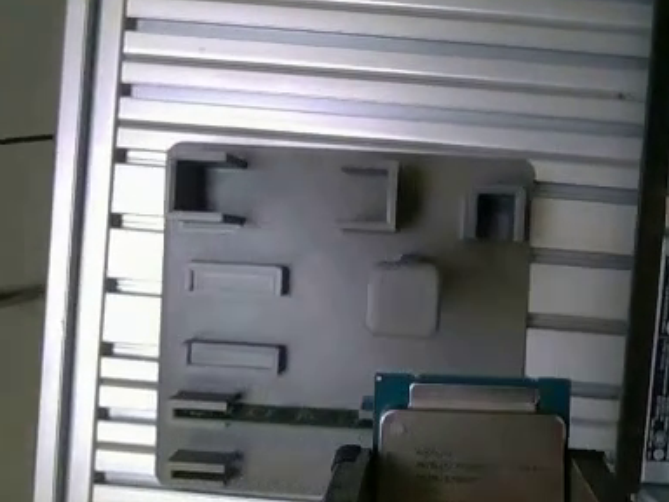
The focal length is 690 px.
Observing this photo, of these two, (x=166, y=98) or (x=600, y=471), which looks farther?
(x=166, y=98)

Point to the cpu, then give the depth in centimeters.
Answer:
(467, 488), 15.4 centimeters

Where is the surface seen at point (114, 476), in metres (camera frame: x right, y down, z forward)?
(-0.135, 0.140, 0.440)

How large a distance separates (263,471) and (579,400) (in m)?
0.195

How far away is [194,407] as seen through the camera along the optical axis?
399mm

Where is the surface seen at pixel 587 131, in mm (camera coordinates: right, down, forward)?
(151, -71, 397)

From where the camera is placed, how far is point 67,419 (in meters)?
0.444

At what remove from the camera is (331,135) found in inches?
16.46

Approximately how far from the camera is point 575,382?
400 mm

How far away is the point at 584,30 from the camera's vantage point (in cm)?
39.6

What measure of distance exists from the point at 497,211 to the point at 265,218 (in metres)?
0.137

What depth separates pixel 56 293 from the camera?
440mm

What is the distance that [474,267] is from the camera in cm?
40.2

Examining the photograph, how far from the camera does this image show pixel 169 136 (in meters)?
0.432

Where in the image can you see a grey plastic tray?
(330, 311)

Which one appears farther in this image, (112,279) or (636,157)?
(112,279)

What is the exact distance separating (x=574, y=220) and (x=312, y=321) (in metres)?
0.167

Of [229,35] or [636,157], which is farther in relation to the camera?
[229,35]
